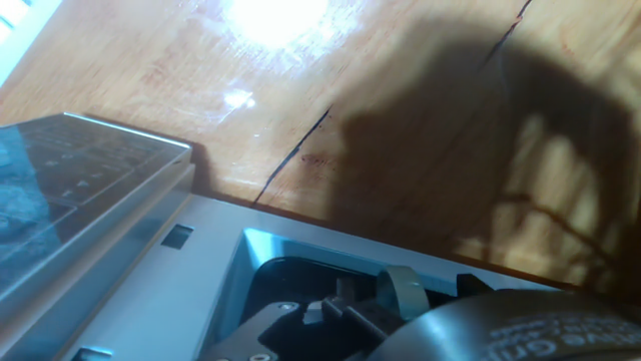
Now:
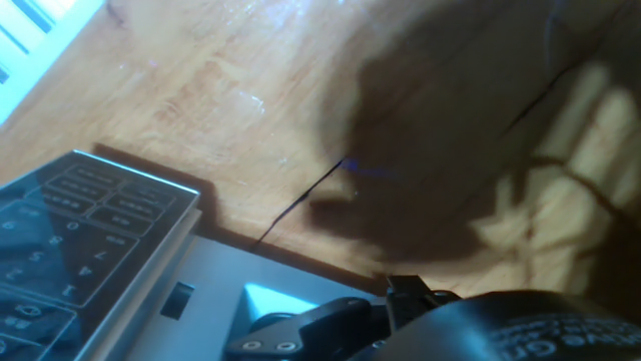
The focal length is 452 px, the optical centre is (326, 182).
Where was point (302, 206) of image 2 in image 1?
[294, 161]
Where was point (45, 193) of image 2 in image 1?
[38, 135]
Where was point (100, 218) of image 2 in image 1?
[94, 153]
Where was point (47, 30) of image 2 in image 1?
[30, 3]
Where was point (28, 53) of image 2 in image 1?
[13, 28]
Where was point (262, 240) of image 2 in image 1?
[258, 201]
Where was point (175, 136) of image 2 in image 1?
[163, 99]
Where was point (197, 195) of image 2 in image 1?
[188, 149]
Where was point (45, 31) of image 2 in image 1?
[28, 4]
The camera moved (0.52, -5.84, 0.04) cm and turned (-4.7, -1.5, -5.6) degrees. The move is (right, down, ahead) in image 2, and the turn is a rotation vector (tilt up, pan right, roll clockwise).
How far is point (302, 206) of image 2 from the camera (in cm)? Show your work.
Same point in image 1: (294, 161)
Lens distortion: small
With the camera's turn undone = (294, 161) rotated by (4.7, 1.5, 5.6) degrees = (310, 121)
Shift in y = 121 - 206 = -85 px
Pixels from centre = 121 - 182 = -61 px
Depth = (focal length × move down - pixels from centre × move ahead) / shift = (452 × (-5.84) - (-61) × 0.04) / (-85) = (-2639.68 - (-2.44)) / (-85) = -2637.24 / (-85) = 31.0 cm
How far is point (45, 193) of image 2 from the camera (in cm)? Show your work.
Same point in image 1: (38, 135)
Lens distortion: small
With the camera's turn undone = (38, 135) rotated by (4.7, 1.5, 5.6) degrees = (58, 71)
Shift in y = 71 - 193 = -122 px
Pixels from centre = 71 - 182 = -111 px
Depth = (focal length × move down - pixels from centre × move ahead) / shift = (452 × (-5.84) - (-111) × 0.04) / (-122) = (-2639.68 - (-4.44)) / (-122) = -2635.24 / (-122) = 21.6 cm
